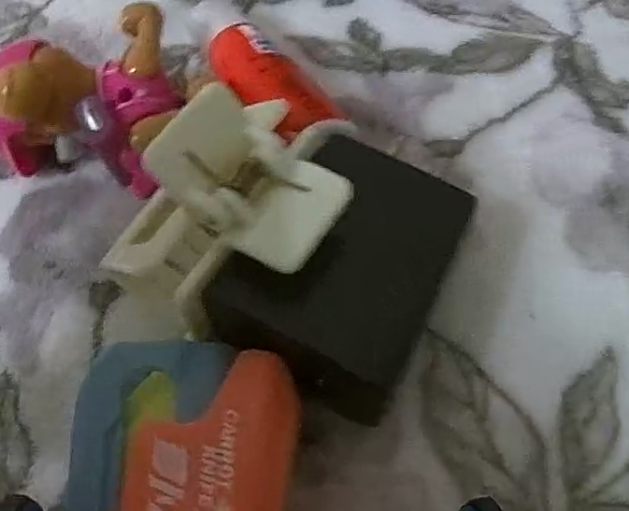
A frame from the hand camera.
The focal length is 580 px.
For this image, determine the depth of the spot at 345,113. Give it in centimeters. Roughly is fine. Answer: 17 centimeters.
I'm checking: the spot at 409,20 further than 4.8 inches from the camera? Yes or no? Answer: Yes.
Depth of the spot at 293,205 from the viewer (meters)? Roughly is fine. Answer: 0.11 meters.
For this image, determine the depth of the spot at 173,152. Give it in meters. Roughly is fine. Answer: 0.10 meters.
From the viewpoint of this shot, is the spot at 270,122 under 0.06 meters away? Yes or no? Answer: No.
